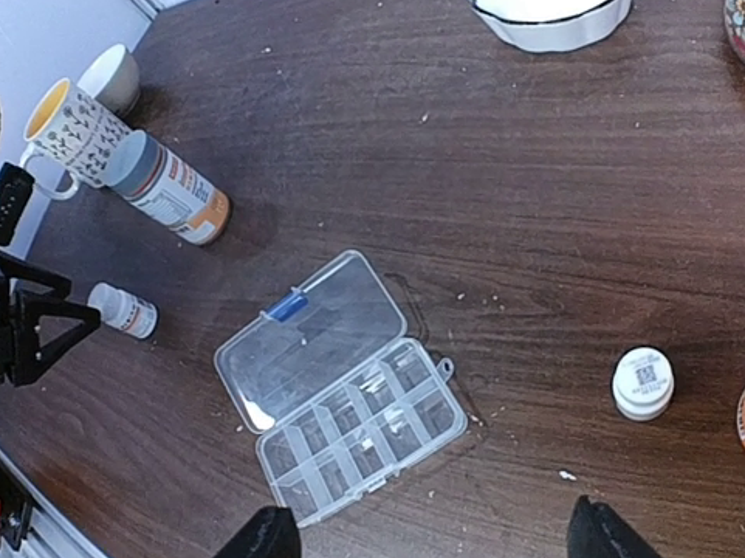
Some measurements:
[request] Seen from the camera, does reaching the small white bottle near <129, 313> from its left put the hand between the lid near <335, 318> and the small white bottle near <129, 313>?
[reply] no
[request] Held at the same distance in front of a wrist camera, which would block less of the view, the small white bottle near <129, 313> or the lid?
[reply] the small white bottle
[request] Along a one-metre shelf, which could you line up fewer of, end to end: the small white bottle near <129, 313> or the lid?
[reply] the lid
[request] Suppose the lid is centered in the frame; which way should the camera turn to center the small white bottle near <129, 313> instead, left or right?
[reply] left
